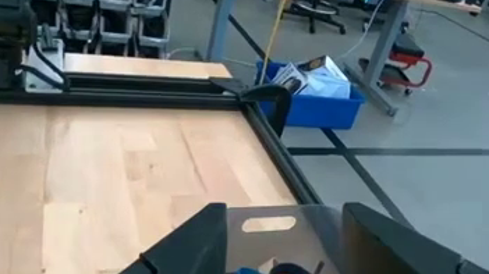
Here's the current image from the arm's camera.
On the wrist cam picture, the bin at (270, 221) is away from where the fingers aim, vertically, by 17.1 centimeters down.
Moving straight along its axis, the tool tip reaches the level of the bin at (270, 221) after 29.3 centimeters.
